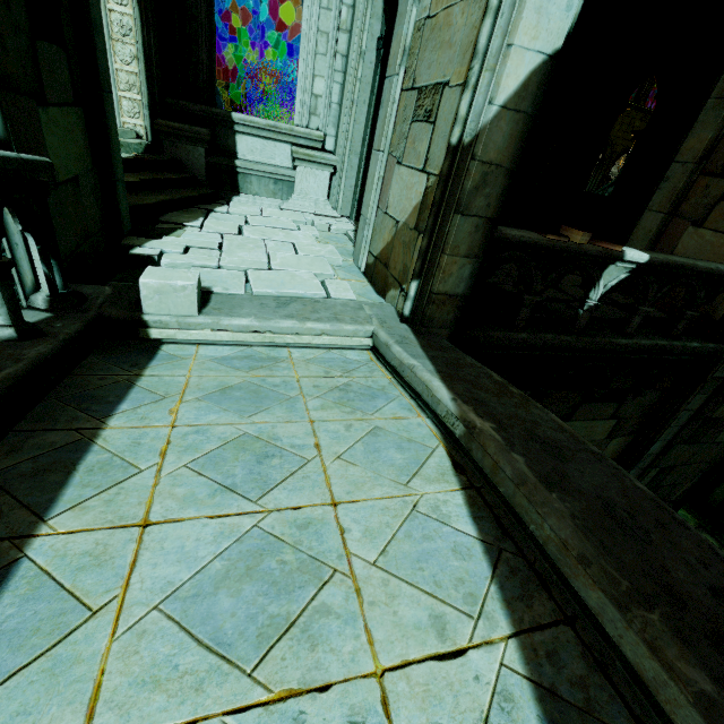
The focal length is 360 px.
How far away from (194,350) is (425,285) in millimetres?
2537

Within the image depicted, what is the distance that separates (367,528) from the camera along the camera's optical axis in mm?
1874

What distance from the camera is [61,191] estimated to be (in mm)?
3455

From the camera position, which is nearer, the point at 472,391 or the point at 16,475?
the point at 16,475

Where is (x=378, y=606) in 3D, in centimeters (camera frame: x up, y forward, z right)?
(-104, 153, 7)

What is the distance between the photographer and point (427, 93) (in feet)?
13.0

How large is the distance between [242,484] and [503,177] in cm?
349

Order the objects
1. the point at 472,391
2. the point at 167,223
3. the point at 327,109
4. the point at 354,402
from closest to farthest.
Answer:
the point at 472,391
the point at 354,402
the point at 167,223
the point at 327,109

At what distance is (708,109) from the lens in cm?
629

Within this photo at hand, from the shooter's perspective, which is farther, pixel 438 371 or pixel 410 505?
pixel 438 371

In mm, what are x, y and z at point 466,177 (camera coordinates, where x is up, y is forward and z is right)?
(1749, 3424, 990)

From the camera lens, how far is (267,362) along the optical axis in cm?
358

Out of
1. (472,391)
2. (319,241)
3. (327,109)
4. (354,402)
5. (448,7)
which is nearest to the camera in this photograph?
(472,391)

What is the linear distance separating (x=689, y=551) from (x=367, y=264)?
497 centimetres

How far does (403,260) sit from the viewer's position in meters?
4.46

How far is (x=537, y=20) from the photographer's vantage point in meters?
2.83

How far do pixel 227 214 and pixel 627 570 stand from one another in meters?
7.49

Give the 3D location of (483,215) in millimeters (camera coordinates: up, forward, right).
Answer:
(1465, 3619, 1216)

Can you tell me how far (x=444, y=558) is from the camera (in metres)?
1.79

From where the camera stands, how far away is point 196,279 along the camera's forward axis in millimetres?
3422

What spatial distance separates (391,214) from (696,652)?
471cm

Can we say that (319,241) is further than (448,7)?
Yes

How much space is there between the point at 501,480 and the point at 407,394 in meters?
1.39
